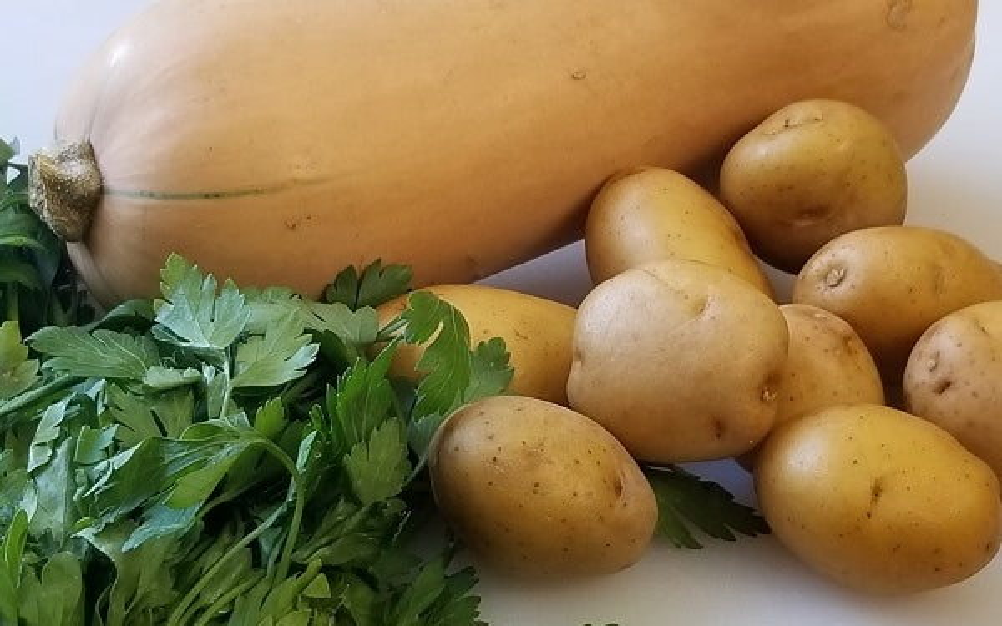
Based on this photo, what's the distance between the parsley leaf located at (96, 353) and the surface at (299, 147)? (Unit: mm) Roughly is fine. 104
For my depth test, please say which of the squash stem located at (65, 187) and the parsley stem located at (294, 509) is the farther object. squash stem
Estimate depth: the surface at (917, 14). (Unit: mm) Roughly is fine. 714
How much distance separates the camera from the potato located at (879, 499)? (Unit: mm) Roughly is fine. 572
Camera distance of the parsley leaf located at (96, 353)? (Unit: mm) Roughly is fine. 567
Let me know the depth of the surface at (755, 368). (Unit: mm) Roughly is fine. 582
